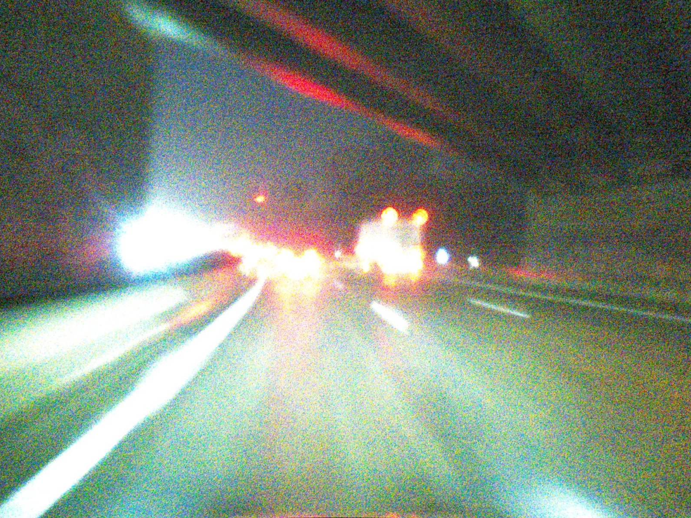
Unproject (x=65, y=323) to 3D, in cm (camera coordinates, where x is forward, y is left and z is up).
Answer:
(852, 344, -76)

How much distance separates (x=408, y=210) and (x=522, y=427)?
1743 inches

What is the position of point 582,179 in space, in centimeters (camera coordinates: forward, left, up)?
(3473, -1175, 375)

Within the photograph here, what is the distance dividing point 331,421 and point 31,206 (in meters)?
5.01

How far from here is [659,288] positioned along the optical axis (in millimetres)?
27215

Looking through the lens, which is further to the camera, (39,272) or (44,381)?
(39,272)

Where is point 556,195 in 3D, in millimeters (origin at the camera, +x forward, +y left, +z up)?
(38498, -11562, 3308)

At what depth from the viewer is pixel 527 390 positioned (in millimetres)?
7892

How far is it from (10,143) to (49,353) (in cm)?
235

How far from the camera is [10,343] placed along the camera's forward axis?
22.5 feet

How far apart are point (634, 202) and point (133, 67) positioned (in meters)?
23.1

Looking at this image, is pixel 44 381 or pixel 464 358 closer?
pixel 44 381

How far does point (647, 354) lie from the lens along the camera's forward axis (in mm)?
10944

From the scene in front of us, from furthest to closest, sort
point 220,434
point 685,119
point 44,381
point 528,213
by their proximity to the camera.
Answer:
point 528,213
point 685,119
point 44,381
point 220,434

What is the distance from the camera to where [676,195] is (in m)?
26.4

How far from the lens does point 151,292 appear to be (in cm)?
1320

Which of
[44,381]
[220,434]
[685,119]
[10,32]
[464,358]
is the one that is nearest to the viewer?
[220,434]

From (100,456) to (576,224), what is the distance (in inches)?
1295

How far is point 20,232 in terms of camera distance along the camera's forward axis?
8548mm

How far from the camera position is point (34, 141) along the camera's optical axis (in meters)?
8.85

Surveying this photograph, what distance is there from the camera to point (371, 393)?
7.57 meters

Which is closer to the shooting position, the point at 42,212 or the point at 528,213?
the point at 42,212

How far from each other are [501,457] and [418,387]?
2.75 metres
